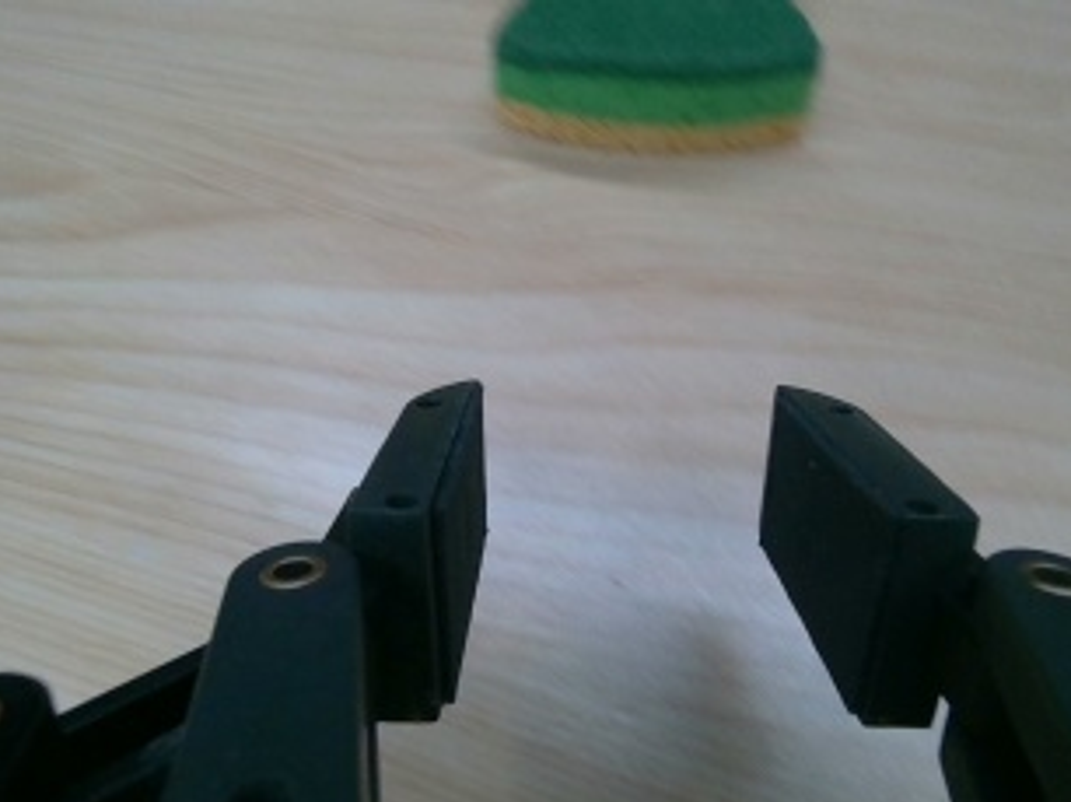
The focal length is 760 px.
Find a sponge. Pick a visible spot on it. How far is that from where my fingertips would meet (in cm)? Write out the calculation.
Where the fingertips would meet: at (625, 478), depth ≈ 11.2 cm
Sponge: at (624, 75), depth ≈ 17.4 cm
Ahead = object depth − fingertip depth = 17.4 − 11.2 = 6.2 cm
Right of the fingertips ≈ 0.5 cm
Down from the fingertips ≈ -8.8 cm
Distance = √(ahead² + right² + down²) = √(6.2² + 0.5² + (-8.8)²) = 10.8 cm
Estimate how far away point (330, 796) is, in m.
0.05
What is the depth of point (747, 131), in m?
0.19
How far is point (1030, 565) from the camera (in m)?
0.07
